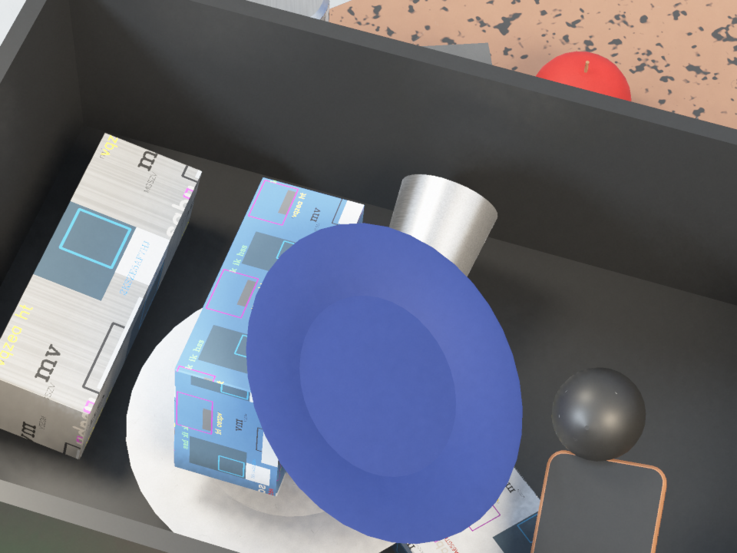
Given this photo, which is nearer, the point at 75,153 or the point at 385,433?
the point at 385,433

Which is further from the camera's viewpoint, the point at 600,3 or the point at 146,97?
the point at 600,3

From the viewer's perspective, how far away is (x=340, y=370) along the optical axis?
1.179 m

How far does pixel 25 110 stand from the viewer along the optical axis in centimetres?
136.3

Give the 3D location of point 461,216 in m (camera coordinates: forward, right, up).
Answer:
(1.336, 0.061, 0.039)

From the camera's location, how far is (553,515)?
1.230 meters

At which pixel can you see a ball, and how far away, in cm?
(598, 414), 120.0 cm

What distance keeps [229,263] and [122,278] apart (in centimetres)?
14.8

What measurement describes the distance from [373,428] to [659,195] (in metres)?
0.299

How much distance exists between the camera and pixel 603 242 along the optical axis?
141.7 centimetres

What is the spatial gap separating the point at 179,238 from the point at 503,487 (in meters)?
0.341

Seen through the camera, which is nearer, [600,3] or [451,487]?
[451,487]

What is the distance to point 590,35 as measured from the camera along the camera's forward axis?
1572 millimetres

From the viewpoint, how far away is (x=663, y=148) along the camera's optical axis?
132.0cm

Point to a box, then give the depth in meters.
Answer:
(92, 293), 1.327 meters

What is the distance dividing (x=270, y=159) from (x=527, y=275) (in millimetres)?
203

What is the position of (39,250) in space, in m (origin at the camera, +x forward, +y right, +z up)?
(1.431, -0.232, 0.019)

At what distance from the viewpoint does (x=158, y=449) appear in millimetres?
1266

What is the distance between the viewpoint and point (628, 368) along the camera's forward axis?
4.572ft
